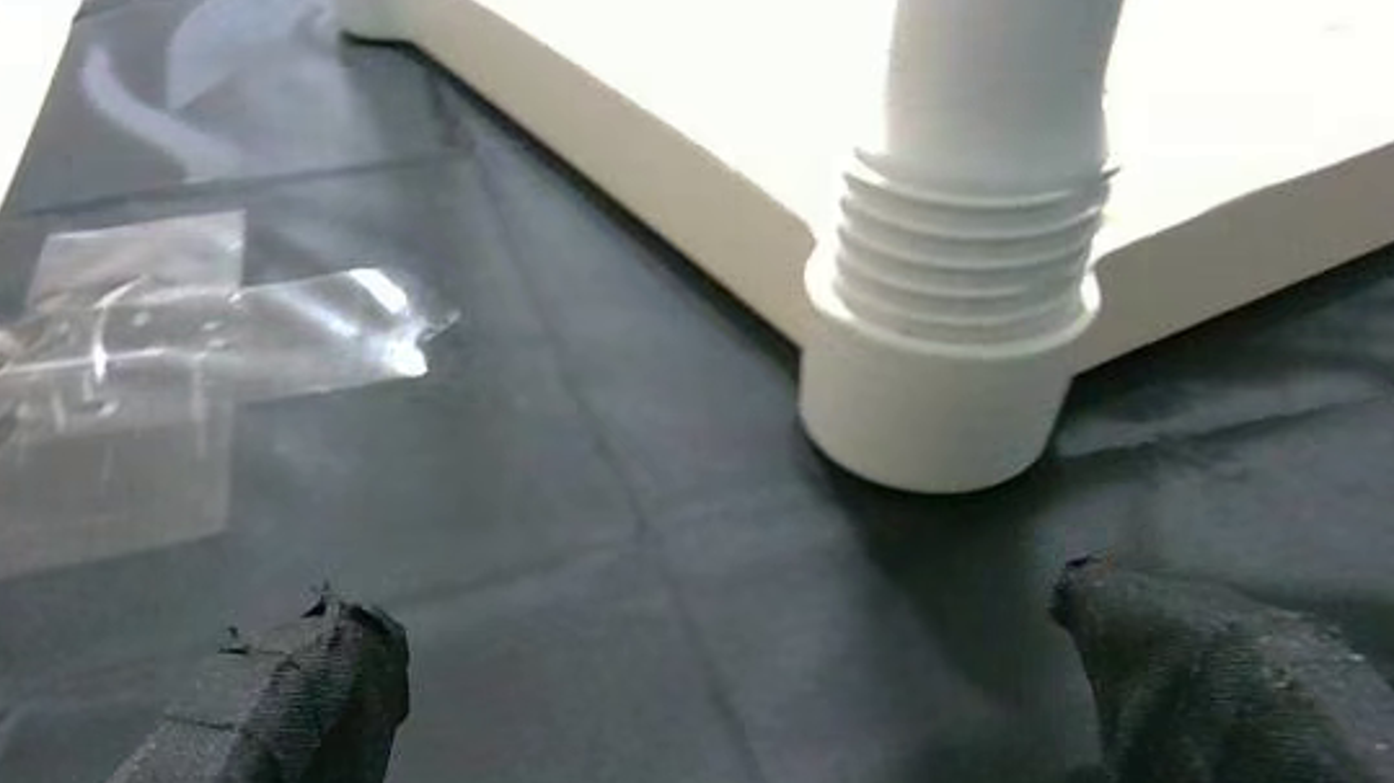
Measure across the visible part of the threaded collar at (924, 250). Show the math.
Physical span ≈ 4.7 cm
Endpoints: (826, 242), (1086, 264)
Span in pixels = √((1086 − 826)² + (264 − 242)²) = 261 px
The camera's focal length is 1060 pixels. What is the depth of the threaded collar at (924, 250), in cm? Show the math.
Depth = focal length × physical span / span in pixels = 1060 × 4.7 / 261 = 19.1 cm
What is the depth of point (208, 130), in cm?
35.1
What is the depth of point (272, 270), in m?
0.279
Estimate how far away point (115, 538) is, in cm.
20.4
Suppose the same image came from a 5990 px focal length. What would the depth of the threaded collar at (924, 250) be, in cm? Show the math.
Depth = focal length × physical span / span in pixels = 5990 × 4.7 / 261 = 107.9 cm
